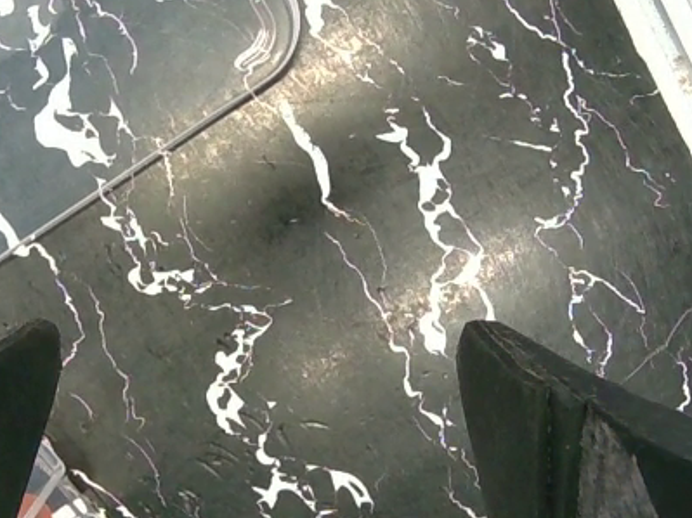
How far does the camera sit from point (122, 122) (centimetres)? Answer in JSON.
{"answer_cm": 30.2}
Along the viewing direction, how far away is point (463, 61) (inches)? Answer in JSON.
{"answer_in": 12.0}
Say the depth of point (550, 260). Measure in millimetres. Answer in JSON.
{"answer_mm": 323}
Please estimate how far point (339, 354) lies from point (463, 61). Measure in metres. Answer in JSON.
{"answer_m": 0.146}
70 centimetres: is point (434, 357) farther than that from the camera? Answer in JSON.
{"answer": false}
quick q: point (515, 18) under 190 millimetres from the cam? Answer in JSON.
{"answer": false}
